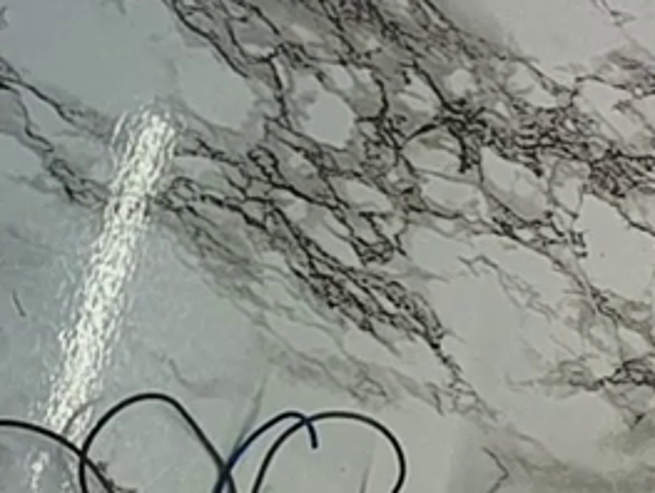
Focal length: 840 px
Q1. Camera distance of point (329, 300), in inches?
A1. 11.5 in

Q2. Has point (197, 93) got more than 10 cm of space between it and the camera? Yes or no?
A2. yes

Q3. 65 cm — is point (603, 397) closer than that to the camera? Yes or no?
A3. yes

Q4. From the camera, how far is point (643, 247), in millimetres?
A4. 381 mm

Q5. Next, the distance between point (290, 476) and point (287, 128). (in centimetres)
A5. 12.1 cm

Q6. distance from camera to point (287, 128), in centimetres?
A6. 29.6 cm

